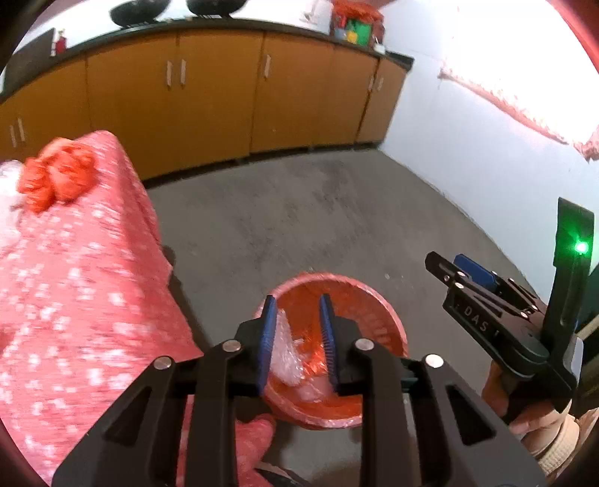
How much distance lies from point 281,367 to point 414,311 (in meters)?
0.578

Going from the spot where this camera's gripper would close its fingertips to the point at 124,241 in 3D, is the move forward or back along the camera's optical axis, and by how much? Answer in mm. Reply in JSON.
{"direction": "forward", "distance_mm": 28}

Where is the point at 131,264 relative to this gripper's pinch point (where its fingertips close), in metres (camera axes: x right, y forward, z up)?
(-0.136, 0.021, 0.018)

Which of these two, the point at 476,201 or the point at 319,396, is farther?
the point at 476,201

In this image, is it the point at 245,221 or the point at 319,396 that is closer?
the point at 319,396

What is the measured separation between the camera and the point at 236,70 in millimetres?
773

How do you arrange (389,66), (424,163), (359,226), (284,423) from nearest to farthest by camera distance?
(284,423), (359,226), (389,66), (424,163)

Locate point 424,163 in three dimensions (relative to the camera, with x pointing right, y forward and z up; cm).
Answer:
(94.6, 148.9, 60.4)

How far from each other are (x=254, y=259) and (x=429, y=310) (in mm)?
682

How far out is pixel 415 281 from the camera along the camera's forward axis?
840 mm

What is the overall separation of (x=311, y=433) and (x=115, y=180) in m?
0.653

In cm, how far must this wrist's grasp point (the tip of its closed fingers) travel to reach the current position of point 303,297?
32.5

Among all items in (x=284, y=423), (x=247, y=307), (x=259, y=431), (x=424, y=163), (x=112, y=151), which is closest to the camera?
(x=259, y=431)

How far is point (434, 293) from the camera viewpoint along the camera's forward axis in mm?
812

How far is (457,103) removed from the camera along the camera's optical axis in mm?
1068

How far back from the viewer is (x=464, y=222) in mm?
1279

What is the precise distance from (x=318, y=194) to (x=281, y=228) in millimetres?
323

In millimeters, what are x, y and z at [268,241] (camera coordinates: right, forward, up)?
(-116, 859, 8)

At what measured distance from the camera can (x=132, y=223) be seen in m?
0.229

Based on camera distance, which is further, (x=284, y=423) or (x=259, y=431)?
(x=284, y=423)

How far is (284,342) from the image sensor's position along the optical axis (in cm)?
40.5

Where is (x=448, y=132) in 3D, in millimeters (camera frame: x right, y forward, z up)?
(1044, 1225, 780)

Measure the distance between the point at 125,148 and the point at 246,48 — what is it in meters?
0.672

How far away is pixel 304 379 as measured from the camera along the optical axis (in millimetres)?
490

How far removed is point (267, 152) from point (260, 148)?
0.188 meters

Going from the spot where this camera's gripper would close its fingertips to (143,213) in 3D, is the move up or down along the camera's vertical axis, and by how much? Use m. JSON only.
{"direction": "up", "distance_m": 0.109}

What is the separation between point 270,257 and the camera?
81.0cm
